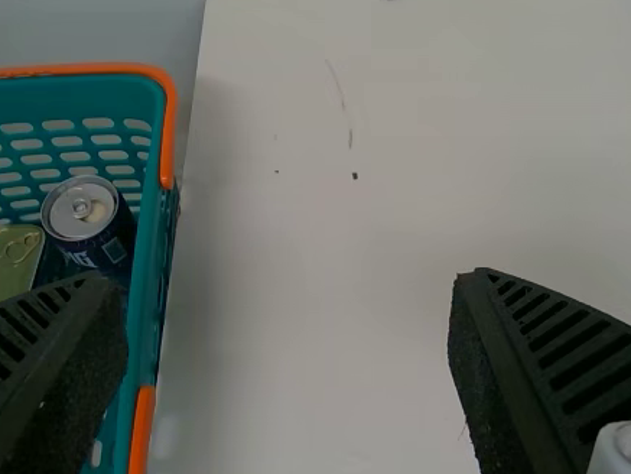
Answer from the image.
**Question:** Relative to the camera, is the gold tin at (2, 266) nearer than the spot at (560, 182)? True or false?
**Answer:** False

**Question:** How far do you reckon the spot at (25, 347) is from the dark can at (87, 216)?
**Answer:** 0.322 m

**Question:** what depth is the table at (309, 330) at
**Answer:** 0.361 m

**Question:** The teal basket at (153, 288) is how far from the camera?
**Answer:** 0.326 m

